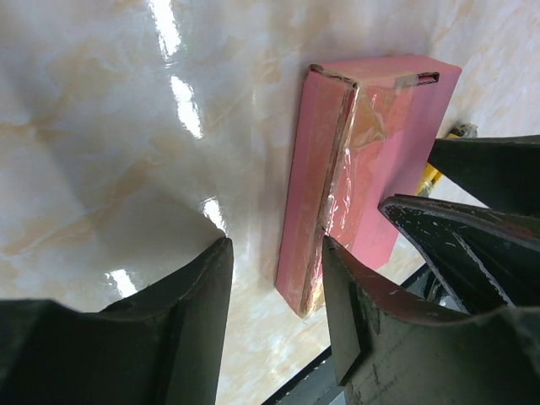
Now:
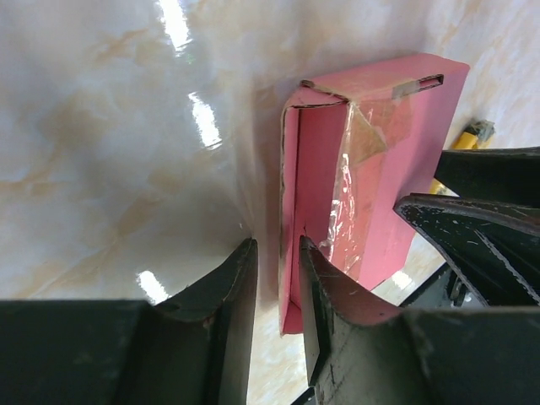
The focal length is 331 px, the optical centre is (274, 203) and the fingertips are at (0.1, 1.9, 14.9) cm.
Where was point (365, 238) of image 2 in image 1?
[357, 226]
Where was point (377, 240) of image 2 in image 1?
[367, 230]
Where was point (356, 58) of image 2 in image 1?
[357, 45]
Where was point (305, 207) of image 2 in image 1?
[306, 186]
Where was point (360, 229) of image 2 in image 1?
[354, 215]
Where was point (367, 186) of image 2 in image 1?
[364, 172]
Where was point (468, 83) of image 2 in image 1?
[458, 85]
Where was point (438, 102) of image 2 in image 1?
[432, 99]
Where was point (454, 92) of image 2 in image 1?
[447, 91]
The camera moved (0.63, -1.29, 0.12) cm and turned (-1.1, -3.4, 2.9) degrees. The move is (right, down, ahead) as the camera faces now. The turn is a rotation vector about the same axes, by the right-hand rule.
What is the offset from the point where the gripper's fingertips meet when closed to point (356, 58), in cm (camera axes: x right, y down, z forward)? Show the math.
Same point in image 1: (357, 45)
Lens distortion: small
With the camera's turn undone = (357, 45) rotated by (1.1, 3.4, -2.9) degrees = (371, 30)
Shift in y = 30 - 58 = -28 px
Pixels from centre = 30 - 203 = -173 px
Depth = (focal length * move down - pixels from centre * move ahead) / shift = (331 * (-1.29) - (-173) * 0.12) / (-28) = (-426.99 - (-20.76)) / (-28) = -406.23 / (-28) = 14.5 cm
Right of the camera = (x - centre x) * depth / focal length = (356 - 274) * 14.5 / 331 = 3.6 cm
Down from the camera = (y - centre y) * depth / focal length = (58 - 203) * 14.5 / 331 = -6.4 cm
From the fingertips = (right, down, depth) - fingertips = (3.6, -6.4, 14.5) - (0.1, 1.9, 14.9) = (3.5, -8.3, -0.4) cm
Between the fingers? no
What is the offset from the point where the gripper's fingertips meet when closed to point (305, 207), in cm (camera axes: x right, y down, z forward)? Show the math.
Same point in image 1: (306, 186)
Lens distortion: small
With the camera's turn undone = (306, 186) rotated by (1.1, 3.4, -2.9) degrees = (325, 177)
Shift in y = 177 - 207 = -30 px
Pixels from centre = 177 - 203 = -26 px
Depth = (focal length * move down - pixels from centre * move ahead) / shift = (331 * (-1.29) - (-26) * 0.12) / (-30) = (-426.99 - (-3.12)) / (-30) = -423.87 / (-30) = 14.1 cm
Right of the camera = (x - centre x) * depth / focal length = (305 - 274) * 14.1 / 331 = 1.3 cm
Down from the camera = (y - centre y) * depth / focal length = (207 - 203) * 14.1 / 331 = 0.2 cm
From the fingertips = (right, down, depth) - fingertips = (1.3, 0.2, 14.1) - (0.1, 1.9, 14.9) = (1.2, -1.7, -0.8) cm
Between the fingers? maybe
